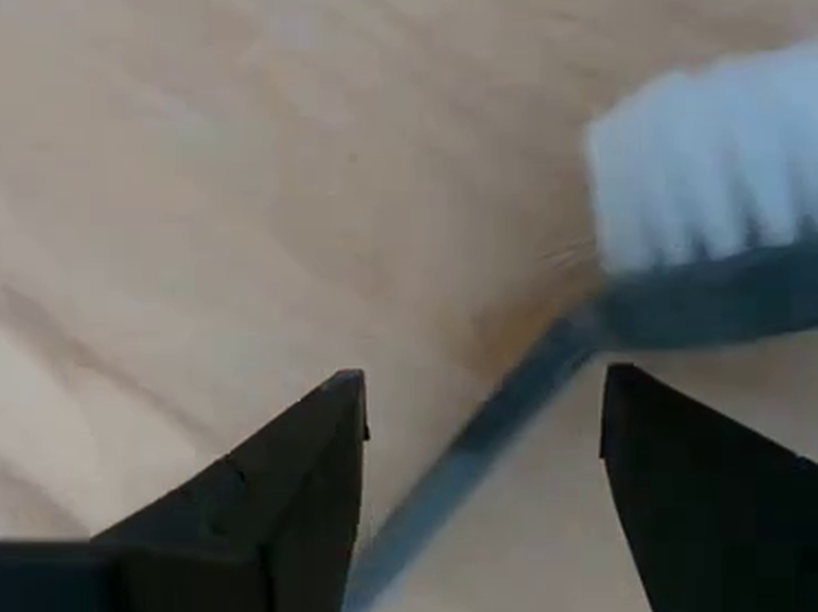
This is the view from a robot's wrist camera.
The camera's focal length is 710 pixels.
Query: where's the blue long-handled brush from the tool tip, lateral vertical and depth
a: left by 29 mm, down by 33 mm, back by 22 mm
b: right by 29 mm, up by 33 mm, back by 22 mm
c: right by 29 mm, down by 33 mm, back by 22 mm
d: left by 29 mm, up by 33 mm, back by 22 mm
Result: b: right by 29 mm, up by 33 mm, back by 22 mm
